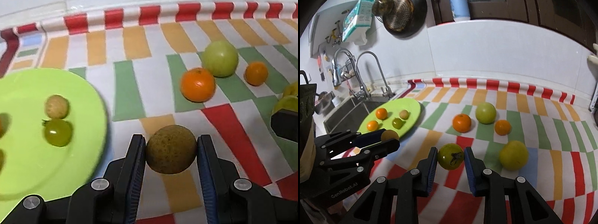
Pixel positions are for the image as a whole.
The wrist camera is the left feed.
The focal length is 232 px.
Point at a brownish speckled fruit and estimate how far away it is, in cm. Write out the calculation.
Location: (171, 153)
Edges: (171, 125), (171, 175)
Span in pixels = 175 - 125 = 50 px
Physical span ≈ 2.6 cm
Depth = focal length · physical span / span in pixels = 232 · 2.6 / 50 = 12.1 cm
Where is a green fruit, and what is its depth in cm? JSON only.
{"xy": [58, 133], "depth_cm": 19.9}
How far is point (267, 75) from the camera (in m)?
0.293
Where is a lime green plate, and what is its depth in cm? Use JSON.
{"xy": [23, 177], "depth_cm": 17.7}
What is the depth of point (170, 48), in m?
0.366
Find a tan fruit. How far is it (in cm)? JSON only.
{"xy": [57, 106], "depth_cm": 22.6}
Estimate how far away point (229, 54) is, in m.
0.293
